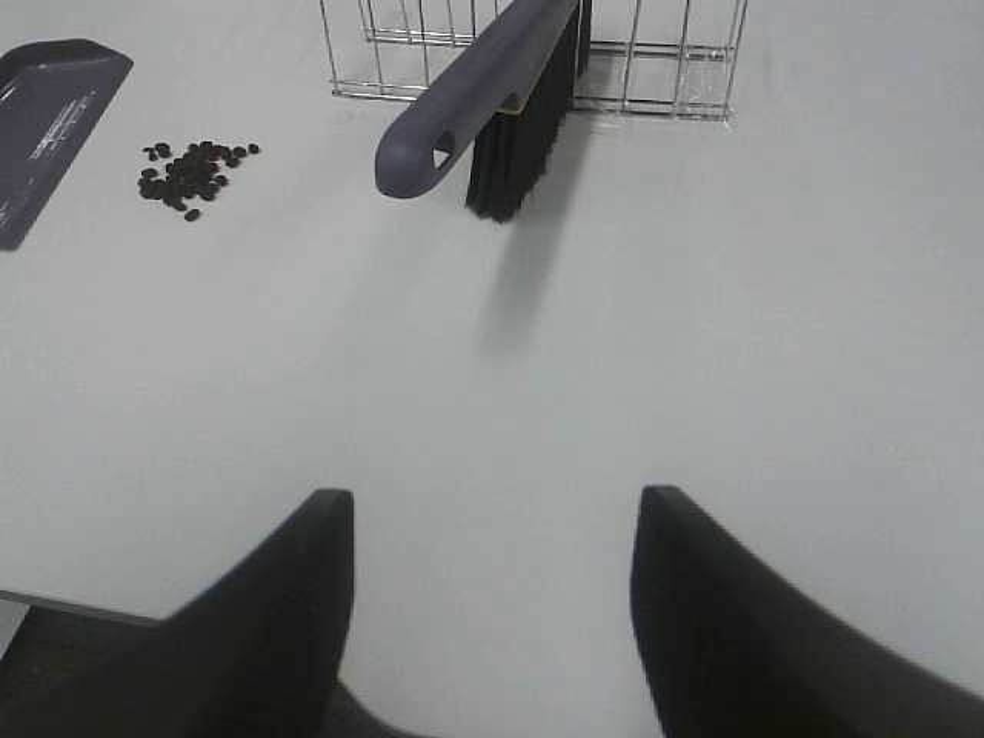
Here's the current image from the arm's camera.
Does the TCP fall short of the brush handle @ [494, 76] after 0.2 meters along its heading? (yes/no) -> yes
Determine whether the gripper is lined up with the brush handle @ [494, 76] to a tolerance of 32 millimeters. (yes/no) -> no
